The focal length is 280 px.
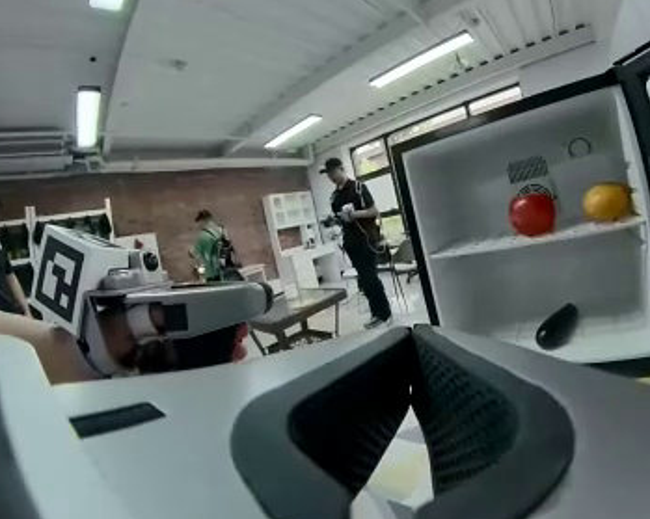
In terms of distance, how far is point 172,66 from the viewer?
2.280m

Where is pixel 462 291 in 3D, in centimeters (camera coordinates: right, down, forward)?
(29.0, 8.0, 56.8)

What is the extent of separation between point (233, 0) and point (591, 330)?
2645 millimetres

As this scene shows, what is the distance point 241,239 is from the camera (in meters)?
4.846

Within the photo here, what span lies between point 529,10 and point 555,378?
3.515m

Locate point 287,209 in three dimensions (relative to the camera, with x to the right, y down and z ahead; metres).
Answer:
(-0.635, -0.816, 4.786)

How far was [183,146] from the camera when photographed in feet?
13.840

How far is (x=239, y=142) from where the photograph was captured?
4207 millimetres

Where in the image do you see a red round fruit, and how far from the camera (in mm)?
(533, 207), 349 mm

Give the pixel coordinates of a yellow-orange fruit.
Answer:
(608, 199)

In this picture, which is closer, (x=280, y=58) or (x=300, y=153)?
(x=280, y=58)

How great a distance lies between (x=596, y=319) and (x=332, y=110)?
4.074 metres

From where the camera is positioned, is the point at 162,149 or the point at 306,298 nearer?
the point at 306,298

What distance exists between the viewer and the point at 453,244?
20.96 inches

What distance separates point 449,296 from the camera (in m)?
0.530

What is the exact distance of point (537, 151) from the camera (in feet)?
1.443

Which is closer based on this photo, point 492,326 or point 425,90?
point 492,326

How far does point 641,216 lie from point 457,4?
242.6 centimetres

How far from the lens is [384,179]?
400.6 centimetres
